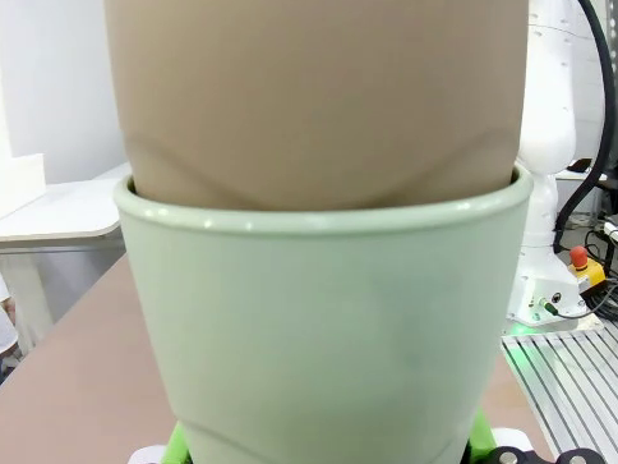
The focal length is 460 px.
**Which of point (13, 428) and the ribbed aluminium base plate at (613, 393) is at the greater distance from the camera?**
the ribbed aluminium base plate at (613, 393)

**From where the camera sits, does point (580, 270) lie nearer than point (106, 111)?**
yes

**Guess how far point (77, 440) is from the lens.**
37.9 cm

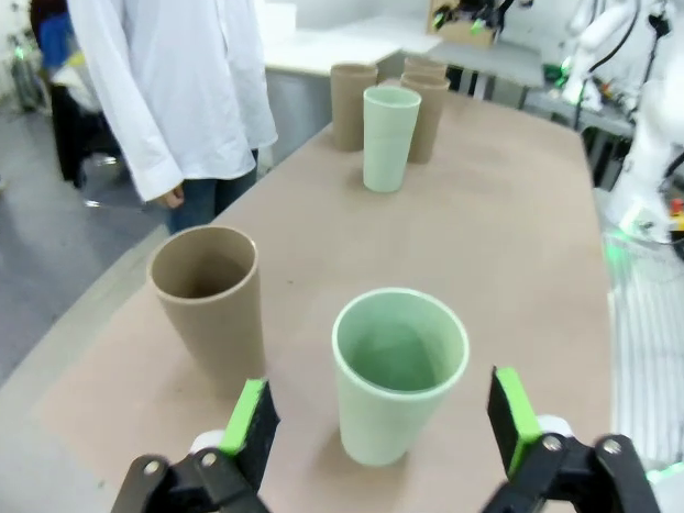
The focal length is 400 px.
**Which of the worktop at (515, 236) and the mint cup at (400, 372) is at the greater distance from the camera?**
the worktop

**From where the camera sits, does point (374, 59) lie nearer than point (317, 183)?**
no

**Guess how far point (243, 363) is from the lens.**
33.9 cm

